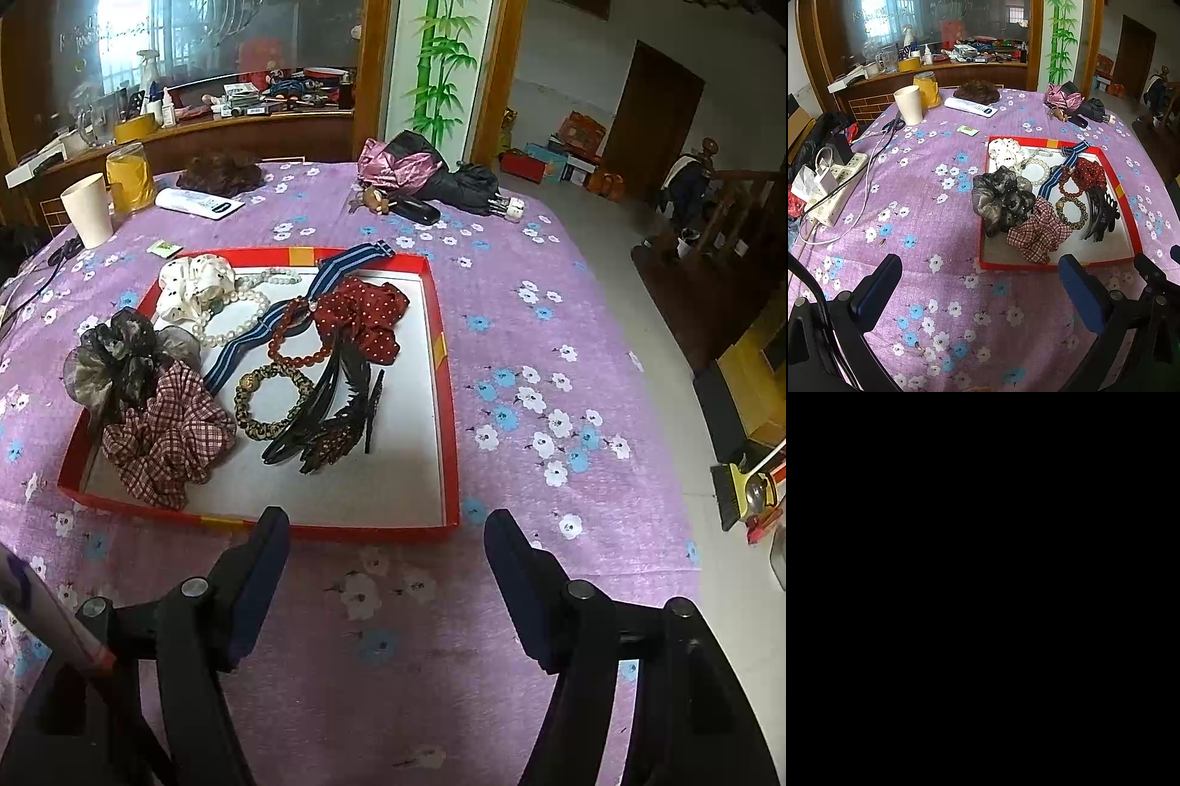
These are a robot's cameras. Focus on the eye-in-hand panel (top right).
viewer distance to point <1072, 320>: 19 centimetres
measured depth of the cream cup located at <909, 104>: 42 centimetres
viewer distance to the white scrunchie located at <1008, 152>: 33 centimetres
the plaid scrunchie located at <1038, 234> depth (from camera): 23 centimetres
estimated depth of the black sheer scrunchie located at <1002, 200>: 26 centimetres
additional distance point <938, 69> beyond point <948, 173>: 31 centimetres
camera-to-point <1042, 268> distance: 23 centimetres
